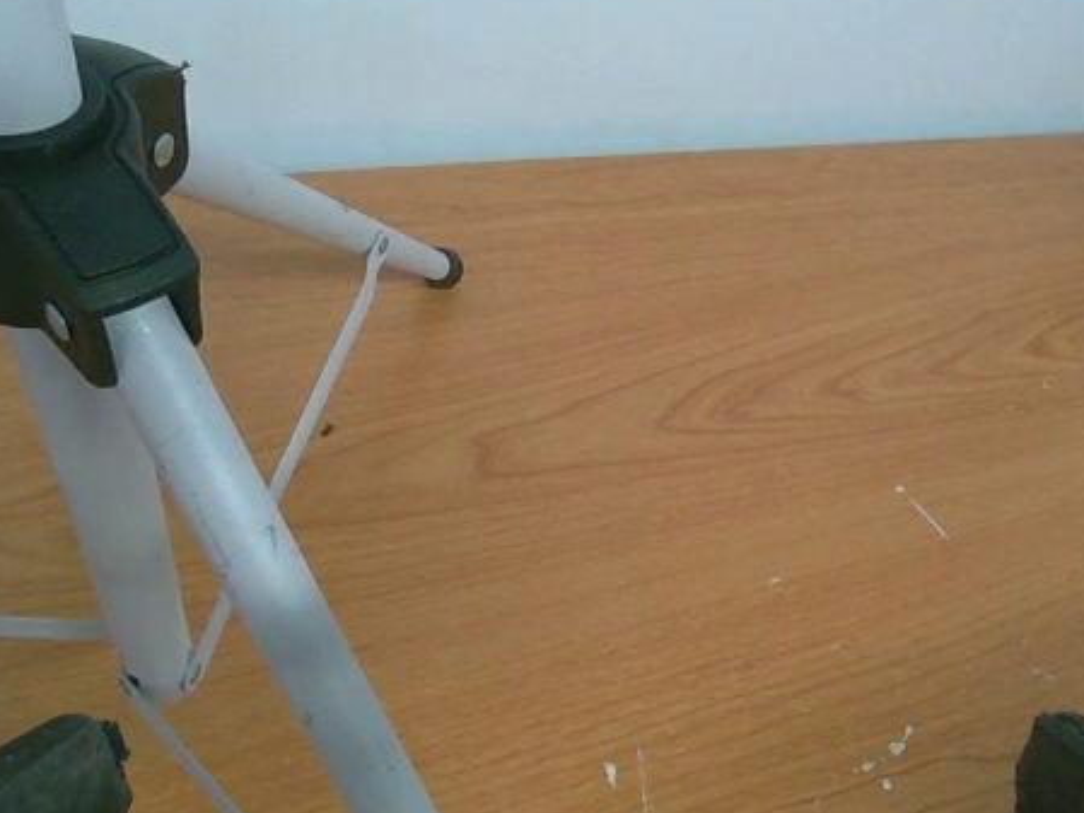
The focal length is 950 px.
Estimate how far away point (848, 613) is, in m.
0.397
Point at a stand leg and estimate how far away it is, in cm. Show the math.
Position in the image: (177, 408)
Opposite edges: (280, 682), (348, 646)
Size in pixels = sqrt((348 - 280)**2 + (682 - 646)**2) = 77 px
True size ~ 1.2 cm
Depth = focal length * true size / size in pixels = 950 * 1.2 / 77 = 14.8 cm
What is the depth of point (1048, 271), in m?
0.587
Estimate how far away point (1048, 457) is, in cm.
48.2
